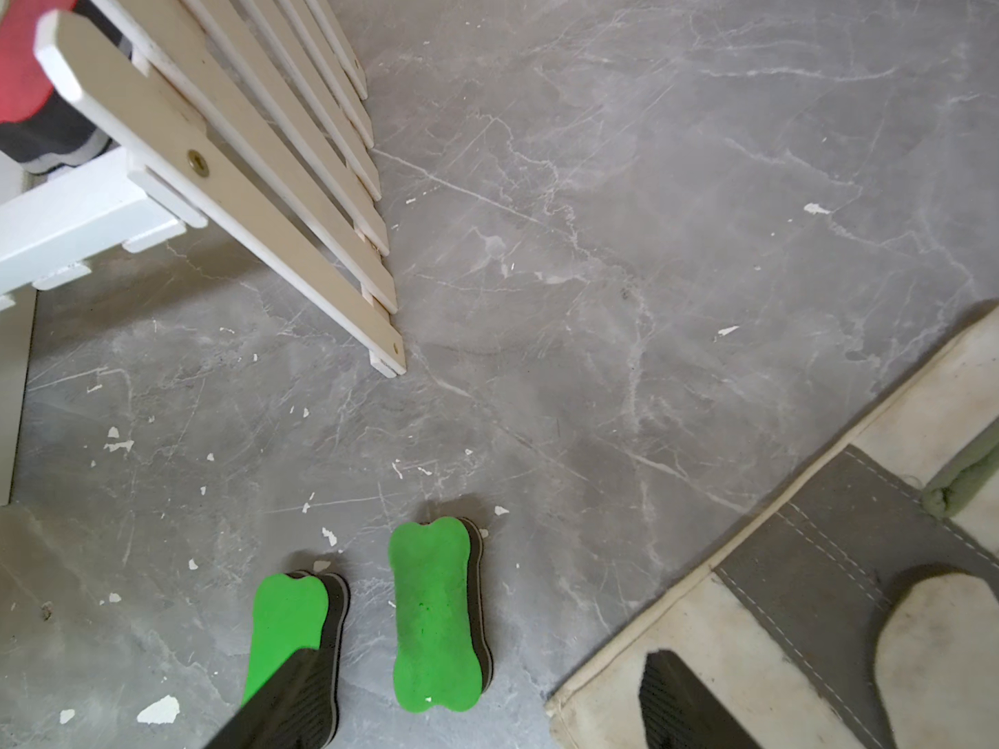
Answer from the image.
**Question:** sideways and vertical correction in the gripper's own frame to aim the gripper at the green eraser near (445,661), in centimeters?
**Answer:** left 1.3cm, then down 8.3cm

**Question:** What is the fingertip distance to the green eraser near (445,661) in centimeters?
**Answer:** 10.7cm

